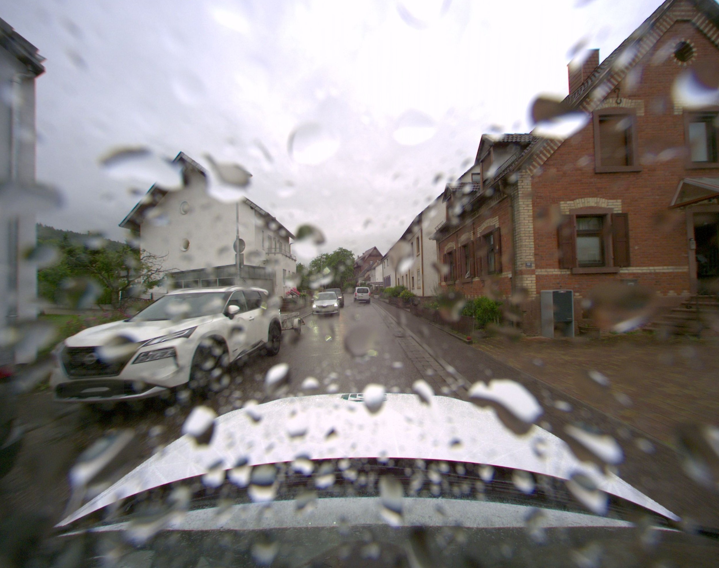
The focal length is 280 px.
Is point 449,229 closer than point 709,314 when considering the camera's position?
No

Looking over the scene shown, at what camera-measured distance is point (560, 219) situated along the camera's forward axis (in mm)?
8134

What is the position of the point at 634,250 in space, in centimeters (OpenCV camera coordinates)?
(800, -97, 815)

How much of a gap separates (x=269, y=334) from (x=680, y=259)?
11.7 meters

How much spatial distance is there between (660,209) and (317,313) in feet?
48.2

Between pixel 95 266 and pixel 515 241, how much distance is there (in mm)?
13529

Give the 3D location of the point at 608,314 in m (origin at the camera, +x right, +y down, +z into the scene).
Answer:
(7.13, 0.87, 8.01)

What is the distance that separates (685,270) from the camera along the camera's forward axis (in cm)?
812

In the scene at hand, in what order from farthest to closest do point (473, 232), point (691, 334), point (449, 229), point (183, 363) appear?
point (449, 229) > point (473, 232) > point (691, 334) > point (183, 363)

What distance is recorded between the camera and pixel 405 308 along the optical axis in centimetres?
2045

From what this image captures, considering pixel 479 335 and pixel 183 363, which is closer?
pixel 183 363

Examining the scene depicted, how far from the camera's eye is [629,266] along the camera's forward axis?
8126 millimetres

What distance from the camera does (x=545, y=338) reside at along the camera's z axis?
24.7 ft

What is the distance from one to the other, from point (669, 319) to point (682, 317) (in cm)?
37

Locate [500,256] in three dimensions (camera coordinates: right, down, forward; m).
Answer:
(4.70, -0.92, 9.36)

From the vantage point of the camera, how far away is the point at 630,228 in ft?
26.8

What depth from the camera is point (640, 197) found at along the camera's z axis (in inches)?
322

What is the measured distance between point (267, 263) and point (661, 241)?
876 inches

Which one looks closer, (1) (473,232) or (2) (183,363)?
(2) (183,363)

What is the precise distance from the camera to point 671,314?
7.98m

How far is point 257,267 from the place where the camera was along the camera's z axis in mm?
19103

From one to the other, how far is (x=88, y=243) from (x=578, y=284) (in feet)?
50.8

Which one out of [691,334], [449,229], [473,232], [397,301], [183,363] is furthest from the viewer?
[397,301]
